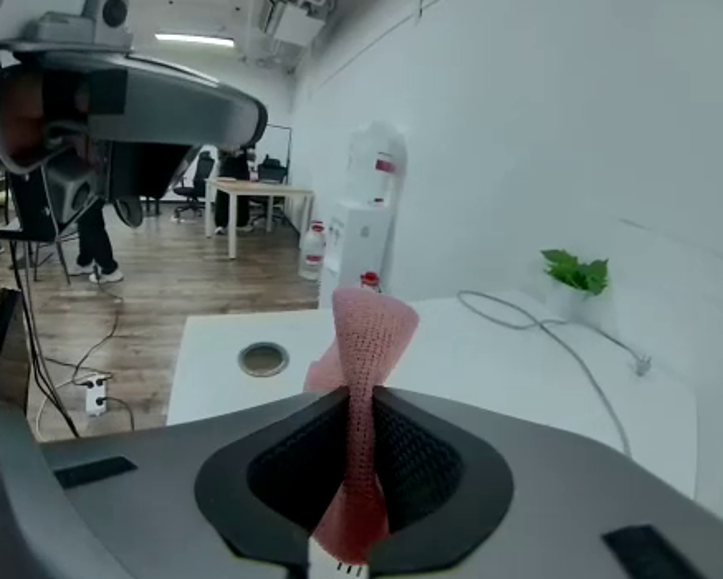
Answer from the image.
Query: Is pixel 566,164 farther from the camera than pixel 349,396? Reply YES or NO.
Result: YES
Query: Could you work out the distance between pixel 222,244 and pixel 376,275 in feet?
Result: 7.7 feet
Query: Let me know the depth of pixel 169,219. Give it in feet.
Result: 11.4 feet
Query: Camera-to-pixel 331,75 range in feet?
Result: 6.9 feet
